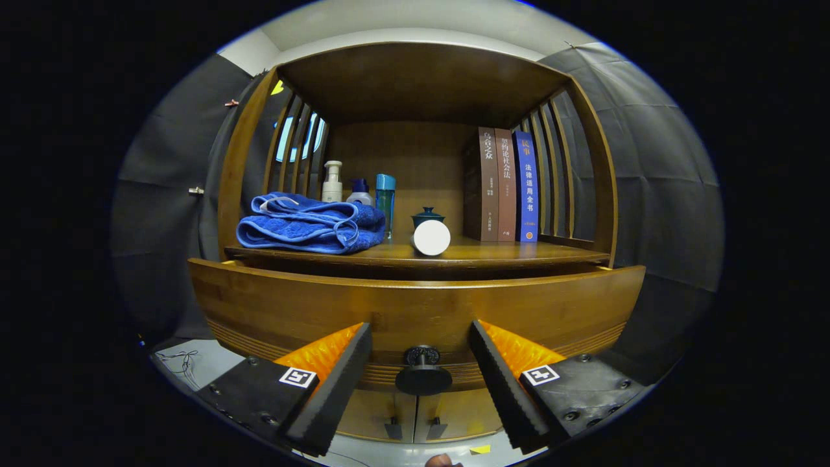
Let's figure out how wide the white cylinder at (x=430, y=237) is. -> approximately 0.04 m
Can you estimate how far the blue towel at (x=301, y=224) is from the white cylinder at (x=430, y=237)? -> approximately 0.14 m
